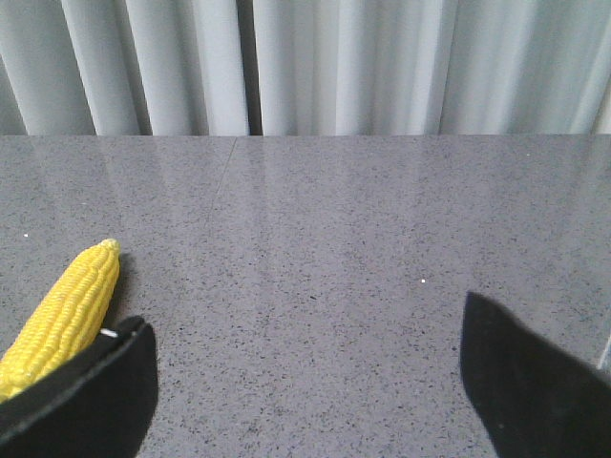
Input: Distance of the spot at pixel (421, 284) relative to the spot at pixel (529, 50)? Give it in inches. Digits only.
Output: 16.8
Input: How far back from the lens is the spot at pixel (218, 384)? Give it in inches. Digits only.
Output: 13.9
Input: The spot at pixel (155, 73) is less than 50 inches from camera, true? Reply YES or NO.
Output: YES.
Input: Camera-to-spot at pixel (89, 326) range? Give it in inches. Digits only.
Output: 14.3
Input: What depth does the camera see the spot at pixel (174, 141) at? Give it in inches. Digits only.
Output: 28.1
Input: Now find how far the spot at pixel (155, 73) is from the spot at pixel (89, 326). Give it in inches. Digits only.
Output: 17.4
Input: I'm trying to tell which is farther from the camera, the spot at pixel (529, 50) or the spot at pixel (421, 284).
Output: spot at pixel (529, 50)
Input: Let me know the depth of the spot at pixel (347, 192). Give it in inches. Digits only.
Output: 22.9
